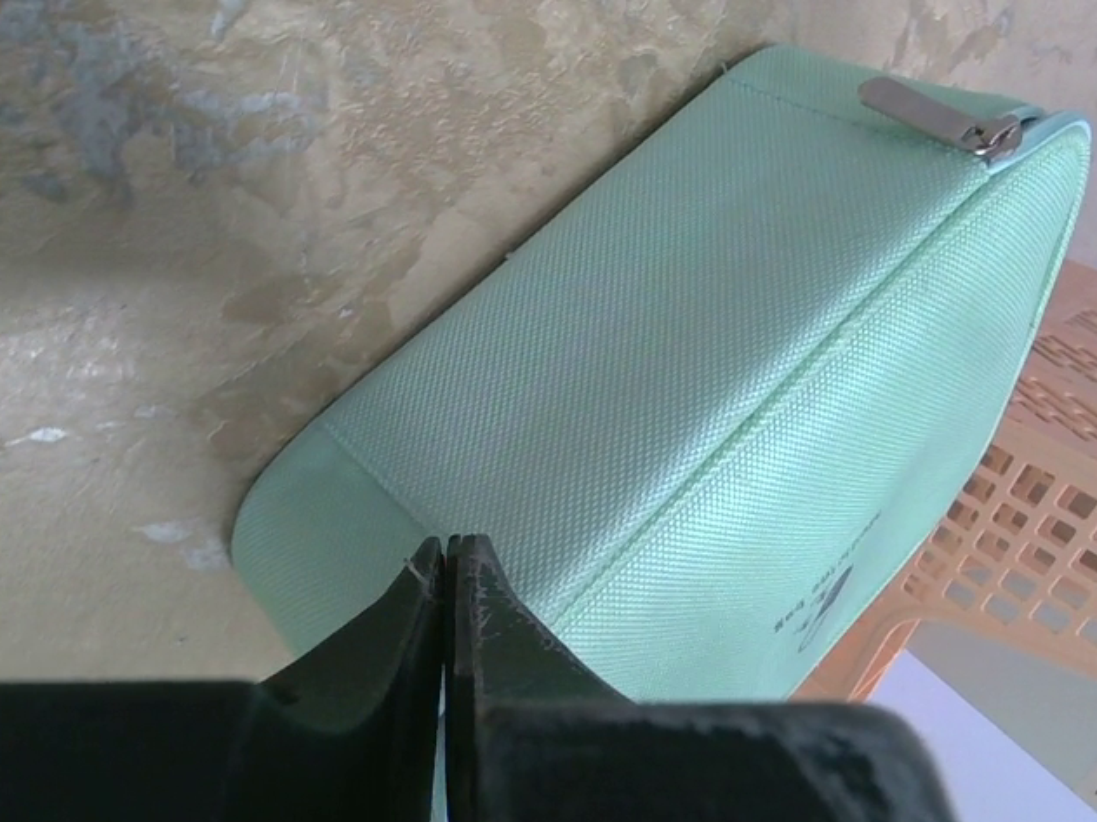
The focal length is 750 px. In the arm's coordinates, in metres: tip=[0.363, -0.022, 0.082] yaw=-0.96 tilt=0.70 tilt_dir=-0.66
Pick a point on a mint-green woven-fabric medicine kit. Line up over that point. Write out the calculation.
Mint-green woven-fabric medicine kit: pixel (696, 407)
Going straight down, the gripper lands at: (295, 392)
Gap right in the image ≈ 0.058 m
Gap up in the image ≈ 0.014 m, after correcting for the viewing angle (in raw pixels, the point is below the landing spot)
Image right, in the arm's axes = (cos(yaw), sin(yaw)) = (cos(-0.96), sin(-0.96)) = (0.574, -0.819)
Image up, in the arm's axes = (-sin(yaw), cos(yaw)) = (0.819, 0.574)
Move = gap right * image right + gap up * image up = 0.058 * (0.574, -0.819) + 0.014 * (0.819, 0.574) = (0.045, -0.039) m
Goal = tip + move = (0.363, -0.022) + (0.045, -0.039) = (0.408, -0.061) m
Distance to move = sqrt(0.045^2 + (-0.039)^2) = 0.060 m
Already lined up (within 0.02 m)? 0.060 >= 0.02, so no
